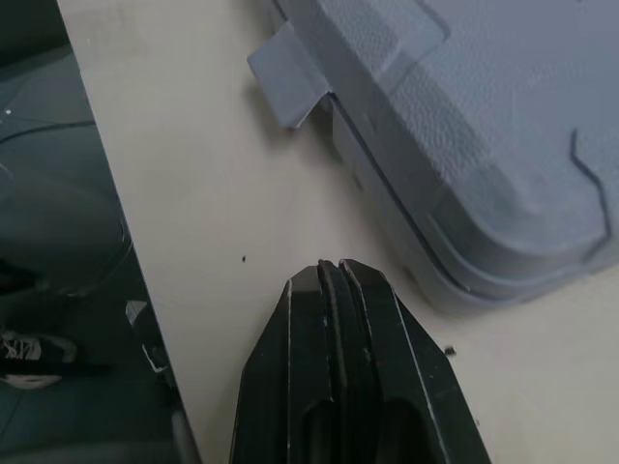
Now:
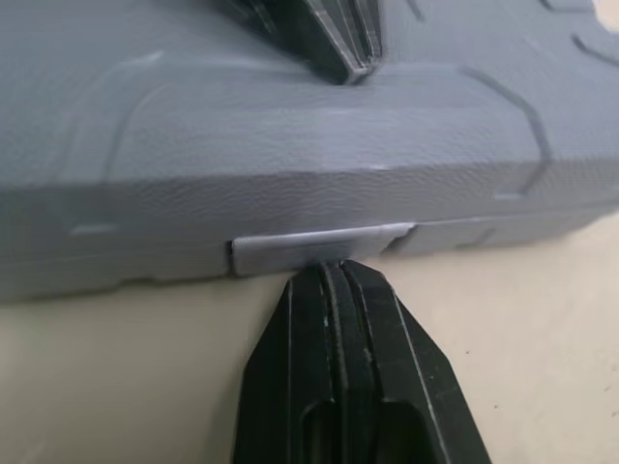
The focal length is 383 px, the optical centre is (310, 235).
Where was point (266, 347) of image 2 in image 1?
on the gripper
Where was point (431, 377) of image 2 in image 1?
on the gripper
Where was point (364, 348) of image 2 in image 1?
on the gripper
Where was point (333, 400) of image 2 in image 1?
on the gripper
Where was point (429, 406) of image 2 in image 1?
on the gripper
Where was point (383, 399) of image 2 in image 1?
on the gripper
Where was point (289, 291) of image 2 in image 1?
on the gripper
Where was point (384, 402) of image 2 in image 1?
on the gripper
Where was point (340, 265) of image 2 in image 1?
on the gripper
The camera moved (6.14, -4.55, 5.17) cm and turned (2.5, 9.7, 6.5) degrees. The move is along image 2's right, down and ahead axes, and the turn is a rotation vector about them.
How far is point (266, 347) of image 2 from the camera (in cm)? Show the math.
Same point in image 1: it moves with the camera, so can't triangulate
Estimated depth ≈ 6.5 cm
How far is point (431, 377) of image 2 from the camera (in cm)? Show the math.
Same point in image 1: it moves with the camera, so can't triangulate
Estimated depth ≈ 5.9 cm
